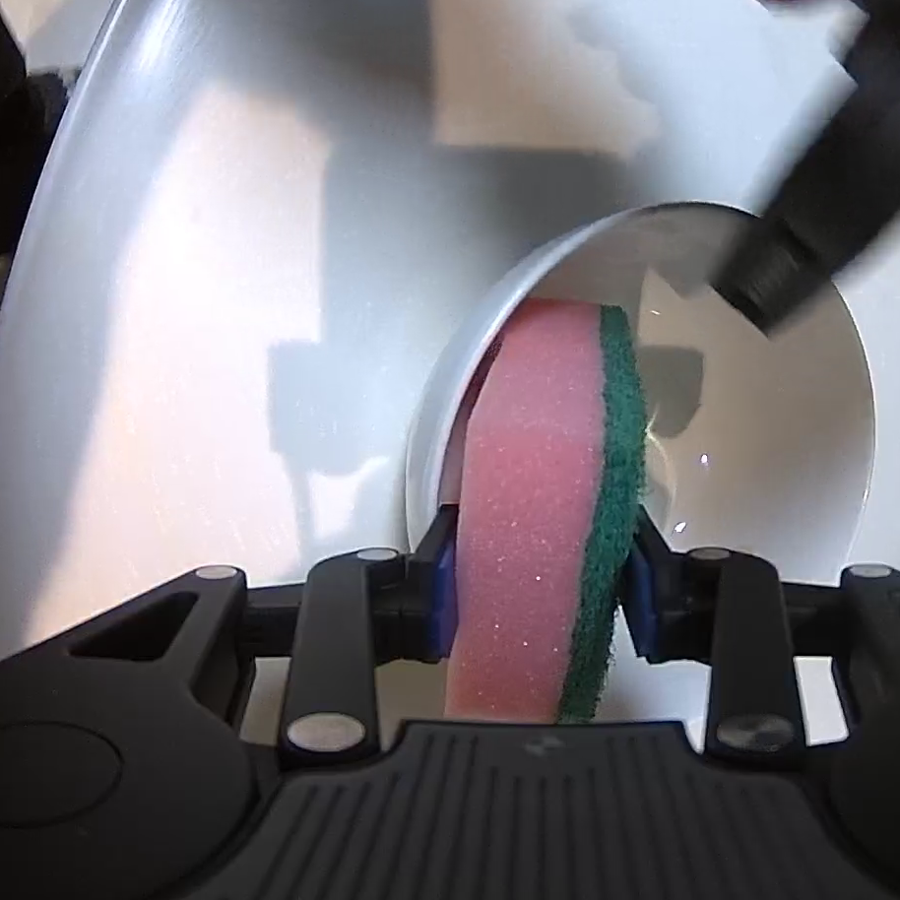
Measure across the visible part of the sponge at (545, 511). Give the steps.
True size ≈ 2.8 cm
Edges: (460, 505), (634, 519)
Apparent size = sqrt((634 - 460)^2 + (519 - 505)^2) = 175 px
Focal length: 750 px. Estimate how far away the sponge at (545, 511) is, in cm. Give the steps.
Depth = focal length * true size / apparent size = 750 * 2.8 / 175 = 12.0 cm
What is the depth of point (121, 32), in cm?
18.2
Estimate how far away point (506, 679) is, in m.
0.117
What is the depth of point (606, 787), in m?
0.052
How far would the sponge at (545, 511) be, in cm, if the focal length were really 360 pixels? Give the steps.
Depth = focal length * true size / apparent size = 360 * 2.8 / 175 = 5.8 cm
